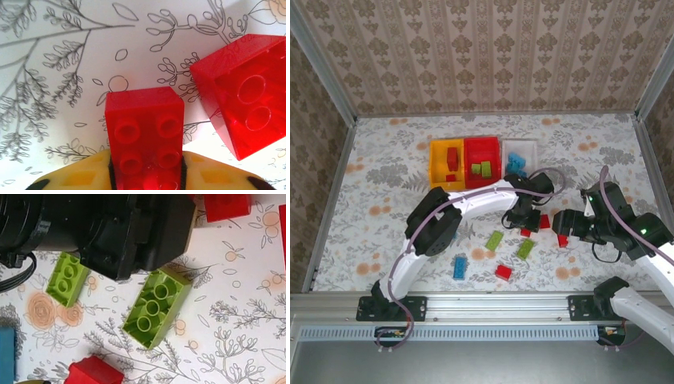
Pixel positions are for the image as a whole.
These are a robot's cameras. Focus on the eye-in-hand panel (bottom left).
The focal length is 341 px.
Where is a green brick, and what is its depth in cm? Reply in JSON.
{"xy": [156, 307], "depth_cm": 28.6}
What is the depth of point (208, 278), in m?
0.281
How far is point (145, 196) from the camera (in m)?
0.204
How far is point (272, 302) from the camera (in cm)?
26.0
